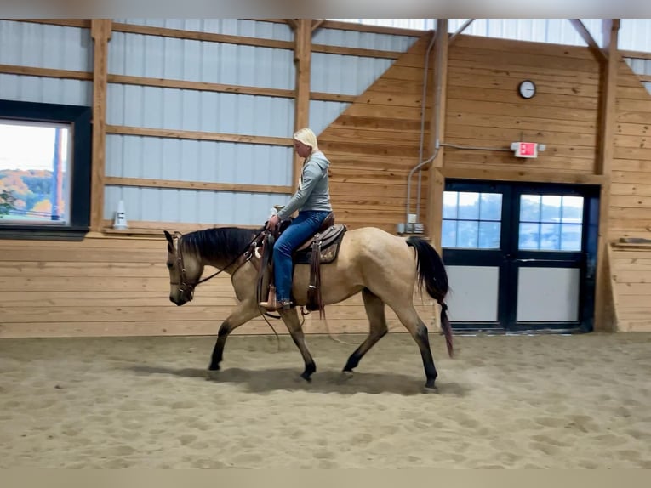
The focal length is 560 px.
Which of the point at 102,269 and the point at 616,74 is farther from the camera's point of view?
the point at 616,74

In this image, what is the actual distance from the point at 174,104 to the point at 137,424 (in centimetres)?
389

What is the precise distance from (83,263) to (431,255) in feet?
11.6

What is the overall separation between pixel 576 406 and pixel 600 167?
406 centimetres

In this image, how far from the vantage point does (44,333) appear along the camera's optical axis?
5369 mm

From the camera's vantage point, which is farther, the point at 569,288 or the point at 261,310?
the point at 569,288

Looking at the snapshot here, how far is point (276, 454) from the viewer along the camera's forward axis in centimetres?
258

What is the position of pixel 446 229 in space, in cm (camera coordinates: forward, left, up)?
(656, -141, 16)

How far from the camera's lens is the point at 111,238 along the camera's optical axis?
5623 mm

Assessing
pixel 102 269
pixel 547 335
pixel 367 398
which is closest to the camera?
pixel 367 398

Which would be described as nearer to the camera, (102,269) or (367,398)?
(367,398)

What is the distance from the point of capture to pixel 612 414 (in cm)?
341

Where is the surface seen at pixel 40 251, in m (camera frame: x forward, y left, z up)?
(5.41, 2.75, -0.07)

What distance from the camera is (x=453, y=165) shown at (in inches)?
253

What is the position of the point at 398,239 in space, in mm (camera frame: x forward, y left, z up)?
(3920, -511, 33)

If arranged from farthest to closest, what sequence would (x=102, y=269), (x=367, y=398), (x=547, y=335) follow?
(x=547, y=335) > (x=102, y=269) > (x=367, y=398)

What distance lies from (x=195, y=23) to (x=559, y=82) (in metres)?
4.22

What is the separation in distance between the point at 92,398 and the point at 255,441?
129 cm

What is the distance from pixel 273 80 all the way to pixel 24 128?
2596 millimetres

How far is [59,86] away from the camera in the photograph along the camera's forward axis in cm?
566

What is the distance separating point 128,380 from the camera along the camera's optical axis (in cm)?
391

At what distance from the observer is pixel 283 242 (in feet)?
12.3

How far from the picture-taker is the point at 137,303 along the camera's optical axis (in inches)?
221
